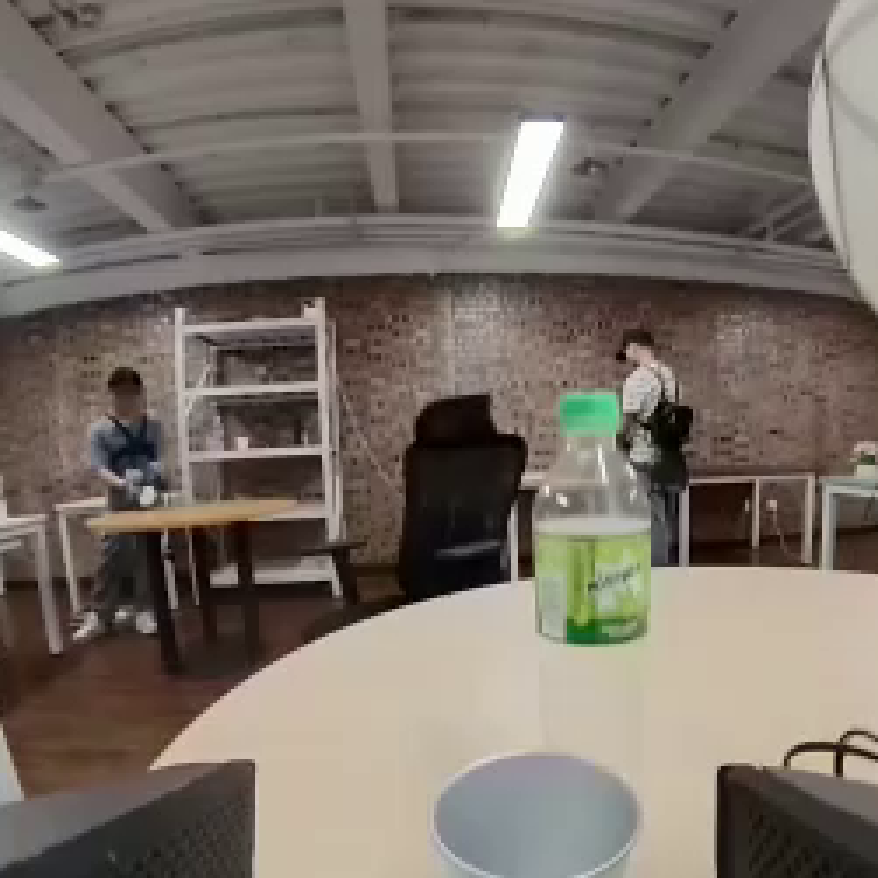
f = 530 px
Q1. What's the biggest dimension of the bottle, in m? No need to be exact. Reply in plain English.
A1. 0.12 meters end to end.

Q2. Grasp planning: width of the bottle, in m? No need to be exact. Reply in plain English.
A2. Looks like 0.05 meters.

